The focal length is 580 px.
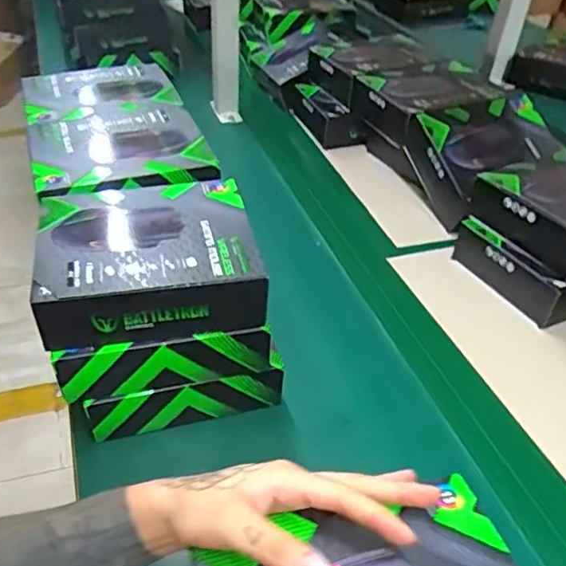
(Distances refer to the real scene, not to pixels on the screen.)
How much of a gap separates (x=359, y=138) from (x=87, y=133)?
1.634 ft

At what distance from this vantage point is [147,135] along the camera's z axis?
64.1cm

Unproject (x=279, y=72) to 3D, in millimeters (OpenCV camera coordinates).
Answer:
(-12, -379, 1146)

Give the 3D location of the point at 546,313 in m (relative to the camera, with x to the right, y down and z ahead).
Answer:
(0.283, 0.037, 0.665)

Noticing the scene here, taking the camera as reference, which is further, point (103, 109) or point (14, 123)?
point (14, 123)

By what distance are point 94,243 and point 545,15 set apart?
88.47 inches

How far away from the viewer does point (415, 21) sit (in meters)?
1.547

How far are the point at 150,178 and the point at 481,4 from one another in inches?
50.42

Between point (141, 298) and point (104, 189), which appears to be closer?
point (141, 298)

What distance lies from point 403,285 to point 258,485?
1.588ft

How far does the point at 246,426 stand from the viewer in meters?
0.551

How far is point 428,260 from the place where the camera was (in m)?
0.776

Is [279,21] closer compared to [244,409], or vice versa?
[244,409]

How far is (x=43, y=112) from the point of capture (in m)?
0.674

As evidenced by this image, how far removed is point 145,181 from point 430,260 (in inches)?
15.21

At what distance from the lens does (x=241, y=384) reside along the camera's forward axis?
0.524 meters

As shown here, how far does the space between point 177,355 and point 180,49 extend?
0.883 m

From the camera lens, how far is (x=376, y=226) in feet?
2.800

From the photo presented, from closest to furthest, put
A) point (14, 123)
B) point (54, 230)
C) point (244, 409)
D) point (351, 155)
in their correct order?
point (54, 230) < point (244, 409) < point (351, 155) < point (14, 123)

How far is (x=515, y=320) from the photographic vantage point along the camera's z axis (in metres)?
0.691

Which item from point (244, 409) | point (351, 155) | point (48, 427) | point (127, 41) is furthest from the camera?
point (48, 427)

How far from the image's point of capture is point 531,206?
2.231ft

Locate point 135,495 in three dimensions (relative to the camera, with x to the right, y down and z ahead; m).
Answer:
(-0.095, 0.138, 0.355)
